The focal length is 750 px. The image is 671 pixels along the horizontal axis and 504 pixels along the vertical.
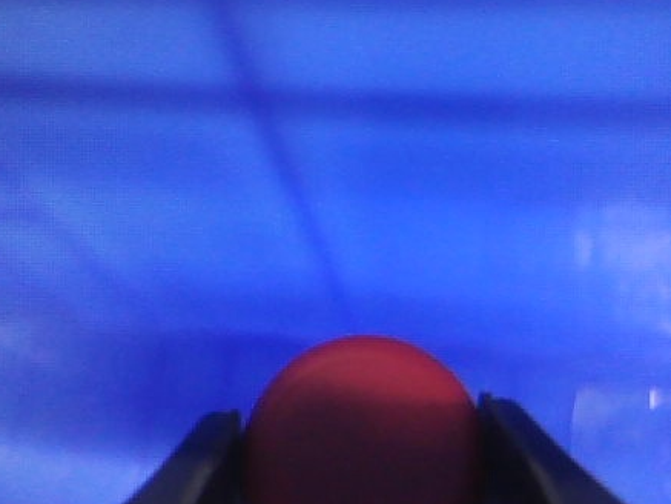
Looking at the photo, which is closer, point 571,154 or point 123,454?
point 571,154

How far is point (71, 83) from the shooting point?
0.120m

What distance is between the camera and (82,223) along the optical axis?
6.58 inches

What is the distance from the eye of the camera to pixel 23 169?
5.86 inches

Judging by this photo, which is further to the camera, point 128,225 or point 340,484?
point 128,225

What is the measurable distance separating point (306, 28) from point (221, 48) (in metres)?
0.014

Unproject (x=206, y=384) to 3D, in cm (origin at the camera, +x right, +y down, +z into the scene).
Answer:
(-3.9, 4.0, 22.9)

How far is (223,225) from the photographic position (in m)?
0.158

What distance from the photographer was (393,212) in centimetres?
14.3

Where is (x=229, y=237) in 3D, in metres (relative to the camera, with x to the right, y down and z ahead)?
(-0.023, -0.003, 0.163)

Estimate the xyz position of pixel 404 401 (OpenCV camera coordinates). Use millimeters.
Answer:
(10, 21, 107)

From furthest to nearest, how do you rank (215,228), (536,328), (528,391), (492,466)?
(528,391), (536,328), (215,228), (492,466)

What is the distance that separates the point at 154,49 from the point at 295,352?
0.135 meters

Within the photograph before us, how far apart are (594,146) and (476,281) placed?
5.6 centimetres

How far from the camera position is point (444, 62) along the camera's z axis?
0.103 m

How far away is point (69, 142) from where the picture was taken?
137 millimetres

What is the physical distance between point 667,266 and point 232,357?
0.131 m

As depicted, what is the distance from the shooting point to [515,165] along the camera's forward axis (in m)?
0.123

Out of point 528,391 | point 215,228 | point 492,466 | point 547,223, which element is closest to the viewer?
point 492,466

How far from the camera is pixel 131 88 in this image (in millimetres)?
119

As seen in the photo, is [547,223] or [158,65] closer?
[158,65]

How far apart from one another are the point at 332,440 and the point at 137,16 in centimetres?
6.4

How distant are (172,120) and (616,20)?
0.070m
